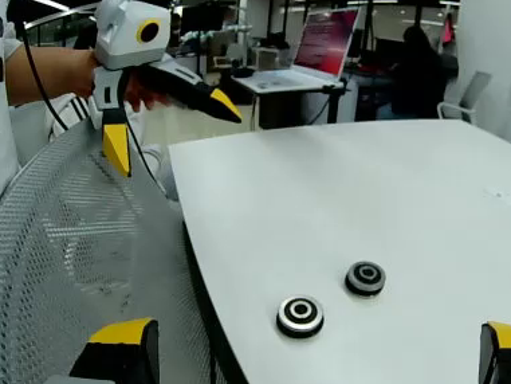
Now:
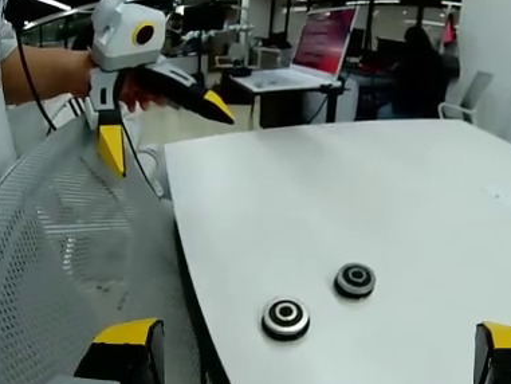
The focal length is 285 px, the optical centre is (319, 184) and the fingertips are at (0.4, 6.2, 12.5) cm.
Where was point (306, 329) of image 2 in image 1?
[320, 326]
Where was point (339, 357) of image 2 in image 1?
[354, 354]
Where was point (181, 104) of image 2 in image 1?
[186, 103]
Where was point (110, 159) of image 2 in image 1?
[115, 158]
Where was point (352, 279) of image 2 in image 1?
[362, 277]
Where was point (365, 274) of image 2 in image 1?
[375, 272]
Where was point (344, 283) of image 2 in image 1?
[355, 281]
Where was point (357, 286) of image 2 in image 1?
[368, 283]
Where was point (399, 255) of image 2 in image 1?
[405, 254]
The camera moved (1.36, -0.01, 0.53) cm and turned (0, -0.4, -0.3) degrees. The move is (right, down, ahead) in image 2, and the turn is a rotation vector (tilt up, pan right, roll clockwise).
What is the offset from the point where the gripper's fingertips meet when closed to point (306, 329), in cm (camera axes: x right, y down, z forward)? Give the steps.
Match in image 1: (320, 326)
Lens distortion: too large to triangulate
Depth by eye ≈ 23.5 cm
Right of the camera ≈ -1.2 cm
Down from the camera ≈ 13.1 cm
From the fingertips = (right, down, depth) − fingertips = (-1.2, 13.1, 23.5) − (0.4, 6.2, 12.5) = (-1.6, 6.9, 11.0) cm
Would the fingertips close on that exact spot? no
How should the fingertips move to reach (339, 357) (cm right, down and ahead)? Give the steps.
Match in image 1: (354, 354)
Lens distortion: too large to triangulate
Depth by eye ≈ 22.0 cm
Right of the camera ≈ 1.8 cm
Down from the camera ≈ 15.4 cm
From the fingertips = (right, down, depth) − fingertips = (1.8, 15.4, 22.0) − (0.4, 6.2, 12.5) = (1.4, 9.2, 9.5) cm
Would the fingertips close on that exact spot? no
